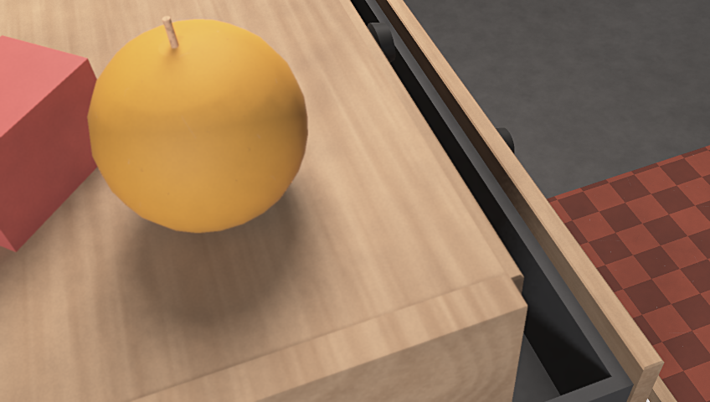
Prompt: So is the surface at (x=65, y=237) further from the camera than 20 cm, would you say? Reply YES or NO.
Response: YES

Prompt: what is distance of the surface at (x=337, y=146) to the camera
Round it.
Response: Roughly 29 cm from the viewpoint.

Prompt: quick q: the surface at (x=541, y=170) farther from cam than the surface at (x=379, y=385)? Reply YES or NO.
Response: YES

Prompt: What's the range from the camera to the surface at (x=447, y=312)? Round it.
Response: I'd say 24 cm.

